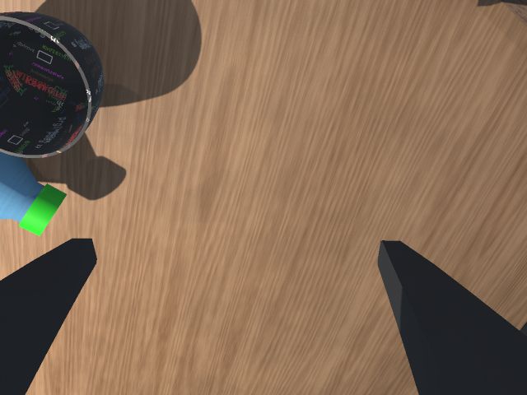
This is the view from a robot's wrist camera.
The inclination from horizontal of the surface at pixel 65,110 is 71 deg.
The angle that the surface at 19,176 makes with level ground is 77 deg.
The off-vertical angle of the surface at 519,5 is 0 deg.
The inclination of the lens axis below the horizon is 59 deg.
